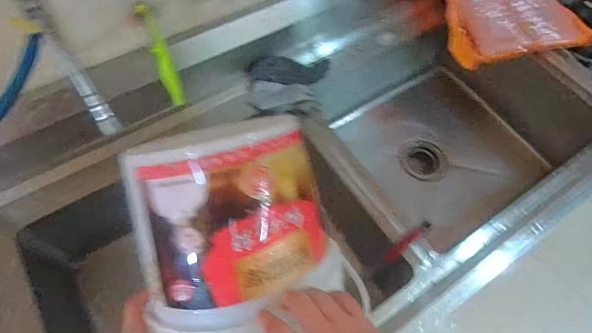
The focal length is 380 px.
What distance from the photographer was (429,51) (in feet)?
3.13

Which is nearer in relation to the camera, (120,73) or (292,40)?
(120,73)

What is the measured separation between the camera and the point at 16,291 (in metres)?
0.56

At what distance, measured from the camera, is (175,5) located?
1.966 ft

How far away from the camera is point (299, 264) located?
1.307ft

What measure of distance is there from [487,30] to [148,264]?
2.840 feet

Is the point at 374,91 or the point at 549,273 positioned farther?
the point at 549,273

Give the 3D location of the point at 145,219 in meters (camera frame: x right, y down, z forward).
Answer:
(-0.155, 0.055, 0.393)

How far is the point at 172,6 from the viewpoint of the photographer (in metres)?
0.60

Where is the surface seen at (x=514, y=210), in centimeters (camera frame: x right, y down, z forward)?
(38.3, 7.7, 66.4)

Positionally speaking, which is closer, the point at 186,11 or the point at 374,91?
the point at 186,11

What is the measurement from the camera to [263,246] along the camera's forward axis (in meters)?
0.38

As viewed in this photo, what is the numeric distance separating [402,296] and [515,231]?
0.776 feet

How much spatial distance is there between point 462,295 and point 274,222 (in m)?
0.37

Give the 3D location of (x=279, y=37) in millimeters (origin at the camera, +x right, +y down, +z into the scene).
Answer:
(-34, -263, 773)

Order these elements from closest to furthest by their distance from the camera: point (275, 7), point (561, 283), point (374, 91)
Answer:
point (275, 7)
point (374, 91)
point (561, 283)

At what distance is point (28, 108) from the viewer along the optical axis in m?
0.57

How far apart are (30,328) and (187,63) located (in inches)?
18.53

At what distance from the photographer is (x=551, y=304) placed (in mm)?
1694

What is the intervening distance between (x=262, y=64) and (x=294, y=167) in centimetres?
39.9

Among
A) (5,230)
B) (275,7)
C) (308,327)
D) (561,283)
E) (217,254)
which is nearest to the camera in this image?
(308,327)

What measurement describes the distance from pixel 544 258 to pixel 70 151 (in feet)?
6.59

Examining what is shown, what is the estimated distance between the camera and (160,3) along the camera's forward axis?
22.97 inches
